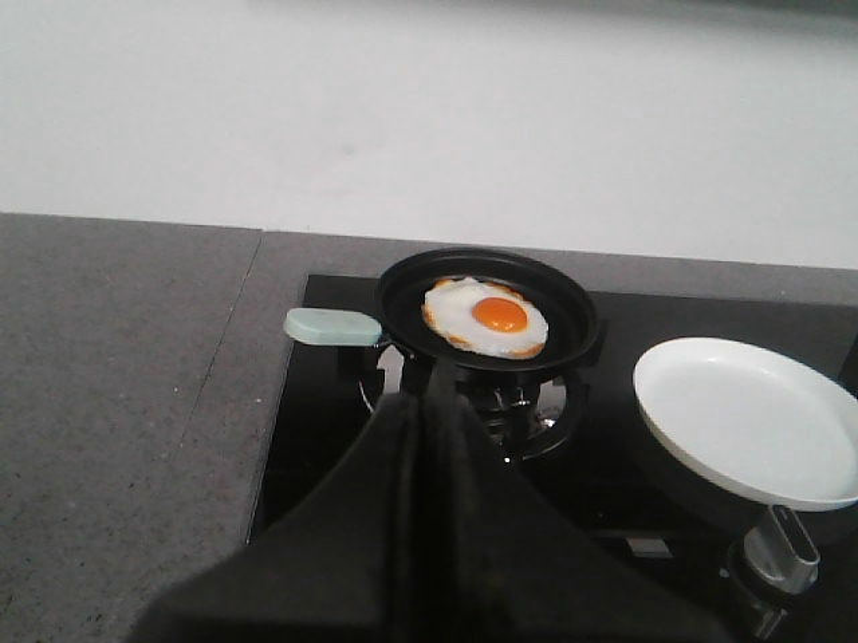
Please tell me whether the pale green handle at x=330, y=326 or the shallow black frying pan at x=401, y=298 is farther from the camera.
the shallow black frying pan
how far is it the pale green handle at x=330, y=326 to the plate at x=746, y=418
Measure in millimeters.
343 mm
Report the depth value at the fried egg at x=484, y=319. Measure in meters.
0.477 m
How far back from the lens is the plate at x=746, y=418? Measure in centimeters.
52.1 cm
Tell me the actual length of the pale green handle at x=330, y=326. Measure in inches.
2.5 in
